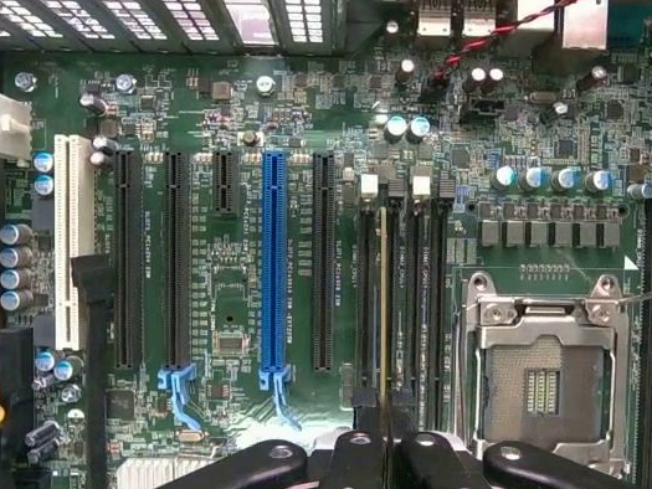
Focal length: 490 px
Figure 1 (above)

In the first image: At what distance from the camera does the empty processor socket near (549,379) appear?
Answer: Depth: 20.5 cm.
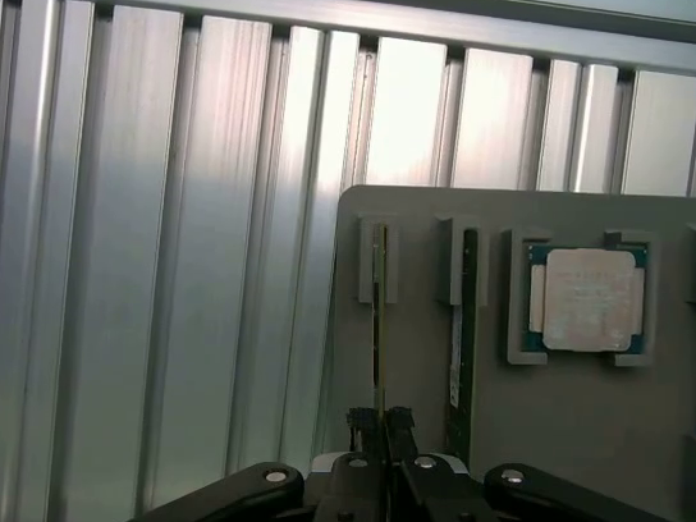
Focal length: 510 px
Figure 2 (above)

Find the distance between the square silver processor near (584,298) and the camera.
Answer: Approximately 21.2 cm.
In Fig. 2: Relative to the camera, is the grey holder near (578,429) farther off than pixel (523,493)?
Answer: yes
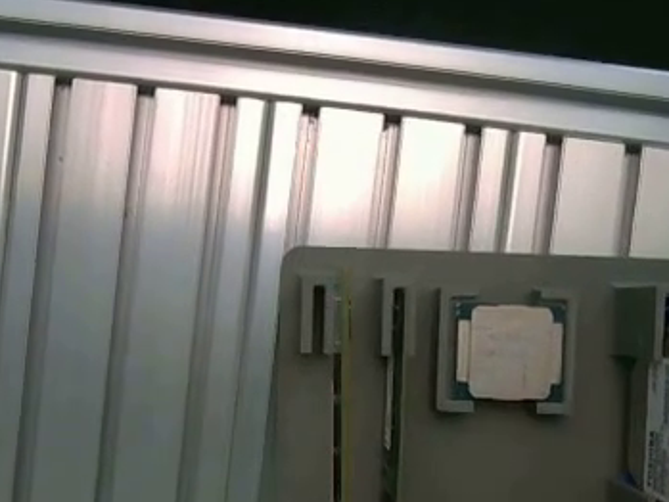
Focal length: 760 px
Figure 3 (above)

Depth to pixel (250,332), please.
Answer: Somewhere near 36.3 cm.
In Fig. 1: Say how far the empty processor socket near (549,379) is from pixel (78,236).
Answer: The distance is about 20.5 cm.
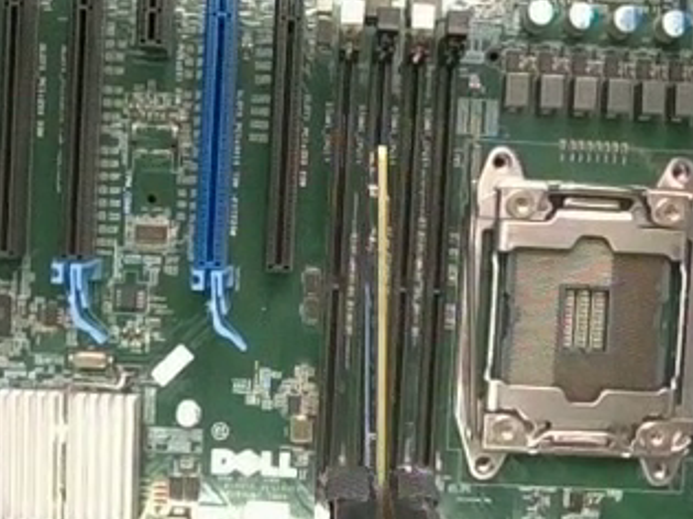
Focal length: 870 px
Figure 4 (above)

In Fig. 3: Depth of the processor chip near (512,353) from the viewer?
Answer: It's 35.2 cm away.
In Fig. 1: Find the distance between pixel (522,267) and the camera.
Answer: Maybe 20.6 cm.
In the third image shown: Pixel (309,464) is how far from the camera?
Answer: It's roughly 35.1 cm from the lens.
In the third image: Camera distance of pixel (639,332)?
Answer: It's roughly 34.7 cm from the lens.
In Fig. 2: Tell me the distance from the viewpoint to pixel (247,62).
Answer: 22.9 cm.
